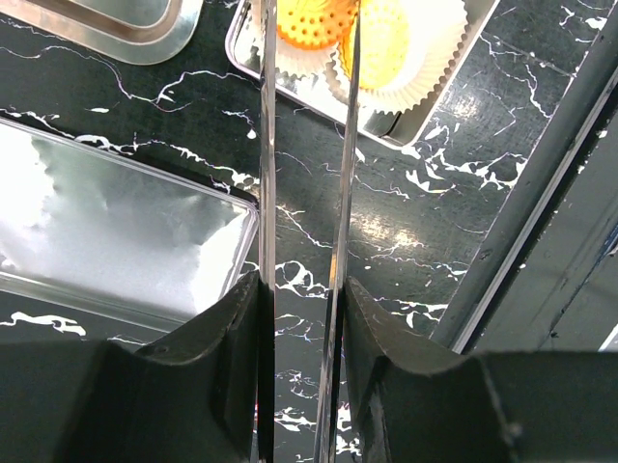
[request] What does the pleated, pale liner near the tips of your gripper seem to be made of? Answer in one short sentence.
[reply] It seems to be made of paper.
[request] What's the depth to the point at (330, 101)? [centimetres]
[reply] 23.6 cm.
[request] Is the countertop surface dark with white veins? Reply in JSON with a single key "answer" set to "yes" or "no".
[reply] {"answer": "yes"}
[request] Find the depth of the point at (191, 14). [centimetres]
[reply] 21.2 cm.
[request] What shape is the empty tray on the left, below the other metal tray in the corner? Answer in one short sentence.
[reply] It looks rectangular.
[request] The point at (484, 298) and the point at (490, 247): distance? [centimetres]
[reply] 4.9 cm.
